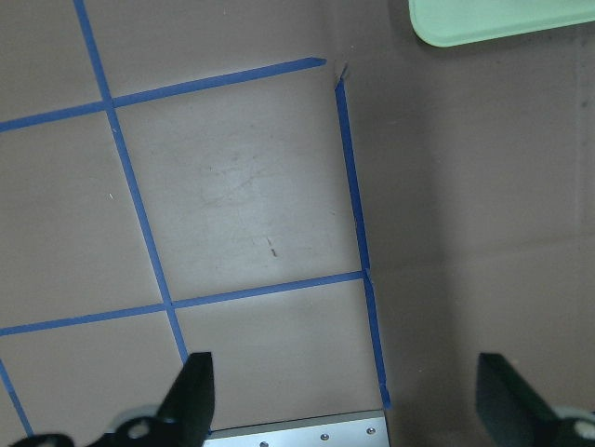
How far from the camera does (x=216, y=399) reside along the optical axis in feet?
1.87

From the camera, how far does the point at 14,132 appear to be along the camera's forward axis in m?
0.46

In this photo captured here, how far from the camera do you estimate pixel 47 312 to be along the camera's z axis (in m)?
0.53

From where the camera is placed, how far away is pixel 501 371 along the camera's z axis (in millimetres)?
121

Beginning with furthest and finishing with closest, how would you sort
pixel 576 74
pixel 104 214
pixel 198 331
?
pixel 198 331 > pixel 104 214 > pixel 576 74

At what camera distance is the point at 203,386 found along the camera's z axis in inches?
4.74

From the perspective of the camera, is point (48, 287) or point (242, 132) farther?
point (48, 287)

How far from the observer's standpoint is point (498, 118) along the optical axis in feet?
1.48

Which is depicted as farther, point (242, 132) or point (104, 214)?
point (104, 214)

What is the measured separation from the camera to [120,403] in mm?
574

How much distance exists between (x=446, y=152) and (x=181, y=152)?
0.28m

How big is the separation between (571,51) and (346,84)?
0.23 meters

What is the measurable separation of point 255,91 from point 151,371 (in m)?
0.37

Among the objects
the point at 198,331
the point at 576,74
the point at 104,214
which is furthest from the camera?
the point at 198,331

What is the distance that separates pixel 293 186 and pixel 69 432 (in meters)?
0.46

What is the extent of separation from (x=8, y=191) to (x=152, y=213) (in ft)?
0.53

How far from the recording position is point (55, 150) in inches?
18.41

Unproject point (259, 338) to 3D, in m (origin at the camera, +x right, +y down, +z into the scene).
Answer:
(-0.056, 0.143, 0.539)

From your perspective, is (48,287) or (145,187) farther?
(48,287)

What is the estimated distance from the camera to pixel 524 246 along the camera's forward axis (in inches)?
19.49

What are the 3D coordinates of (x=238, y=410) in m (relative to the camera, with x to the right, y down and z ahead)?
(-0.088, 0.247, 0.574)

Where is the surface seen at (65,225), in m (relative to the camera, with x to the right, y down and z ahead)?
(-0.274, 0.003, 0.495)

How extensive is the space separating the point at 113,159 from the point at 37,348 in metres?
0.28
